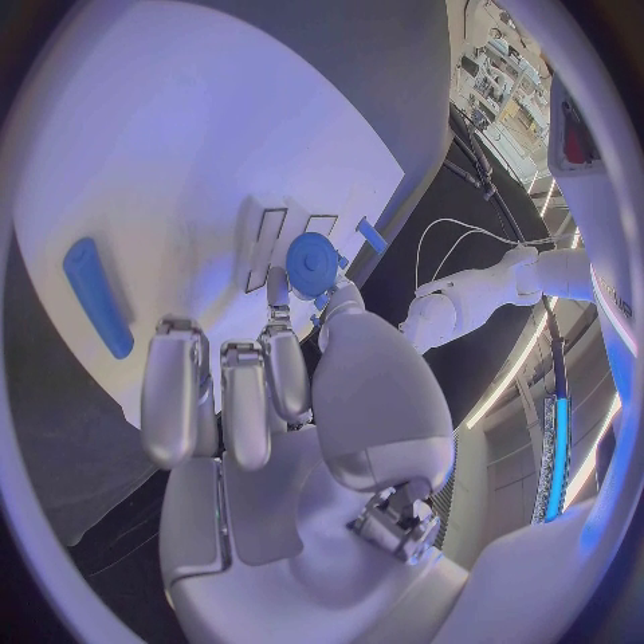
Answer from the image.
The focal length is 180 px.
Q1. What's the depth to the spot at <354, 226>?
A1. About 22.9 centimeters

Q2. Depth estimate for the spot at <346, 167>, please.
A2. About 13.5 centimeters

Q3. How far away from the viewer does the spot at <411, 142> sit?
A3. About 19.1 centimeters

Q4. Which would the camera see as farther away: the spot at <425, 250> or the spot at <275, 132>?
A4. The spot at <425, 250>

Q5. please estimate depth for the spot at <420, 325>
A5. About 32.8 centimeters

